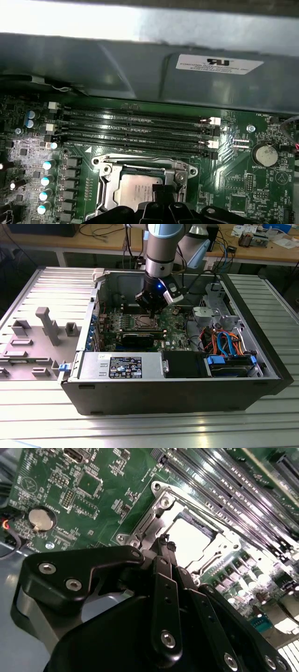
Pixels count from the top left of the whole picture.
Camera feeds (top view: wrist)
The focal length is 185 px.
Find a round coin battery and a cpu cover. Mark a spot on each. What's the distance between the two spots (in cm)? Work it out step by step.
Round coin battery: pixel (264, 155), depth ≈ 17.0 cm
Cpu cover: pixel (135, 189), depth ≈ 17.0 cm
Difference across the image ≈ 12.3 cm
Depth difference = 17.0 - 17.0 = 0.0 cm
Straight-line distance = √(difference across the image² + depth difference²) = √(12.3² + 0.0²) = 12.3 cm
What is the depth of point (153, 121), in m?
0.179
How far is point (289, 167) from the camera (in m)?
0.174
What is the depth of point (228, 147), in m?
0.177
